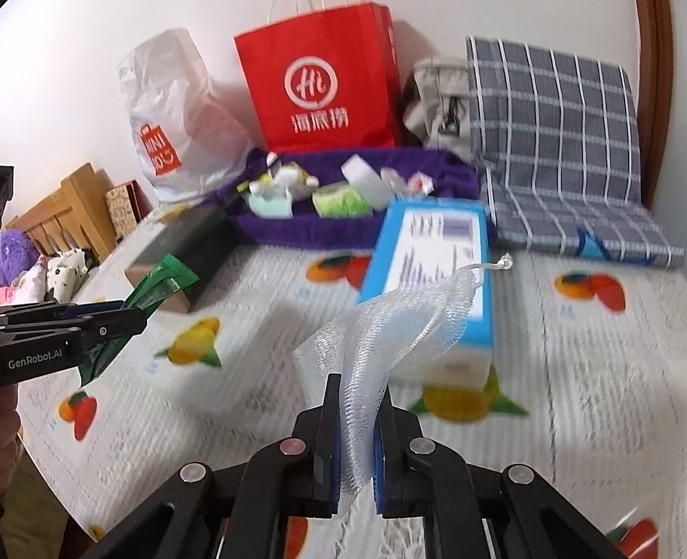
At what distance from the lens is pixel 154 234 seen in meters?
0.492

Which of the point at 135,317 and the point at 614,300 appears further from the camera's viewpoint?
the point at 614,300

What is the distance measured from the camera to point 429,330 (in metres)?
0.130

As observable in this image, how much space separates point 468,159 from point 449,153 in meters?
0.056

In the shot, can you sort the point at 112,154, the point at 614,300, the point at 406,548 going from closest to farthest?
the point at 406,548 < the point at 614,300 < the point at 112,154

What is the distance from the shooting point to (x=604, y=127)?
11.56 inches

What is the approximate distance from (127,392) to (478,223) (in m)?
0.358

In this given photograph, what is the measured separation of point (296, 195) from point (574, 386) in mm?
371

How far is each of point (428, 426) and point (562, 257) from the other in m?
0.228

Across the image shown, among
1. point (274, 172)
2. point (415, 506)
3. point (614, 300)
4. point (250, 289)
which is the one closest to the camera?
point (415, 506)

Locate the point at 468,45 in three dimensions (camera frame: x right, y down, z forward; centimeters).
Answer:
(15.6, -31.0, 31.3)

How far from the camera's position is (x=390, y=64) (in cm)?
41.3

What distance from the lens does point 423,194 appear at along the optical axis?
341mm

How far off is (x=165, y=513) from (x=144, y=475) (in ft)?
0.688

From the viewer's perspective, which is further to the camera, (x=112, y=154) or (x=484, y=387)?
(x=112, y=154)

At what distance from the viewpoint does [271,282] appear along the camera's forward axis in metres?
0.329

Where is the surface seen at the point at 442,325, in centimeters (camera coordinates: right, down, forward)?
(4.2, 1.9, 13.0)

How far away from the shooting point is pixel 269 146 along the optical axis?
529 mm

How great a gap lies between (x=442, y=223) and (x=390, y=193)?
11.8 centimetres

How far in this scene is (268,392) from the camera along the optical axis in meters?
0.230

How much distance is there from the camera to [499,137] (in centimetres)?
34.3

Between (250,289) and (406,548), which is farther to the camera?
(250,289)

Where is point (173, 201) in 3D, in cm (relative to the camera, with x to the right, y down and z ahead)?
(-34.6, -16.3, 57.7)
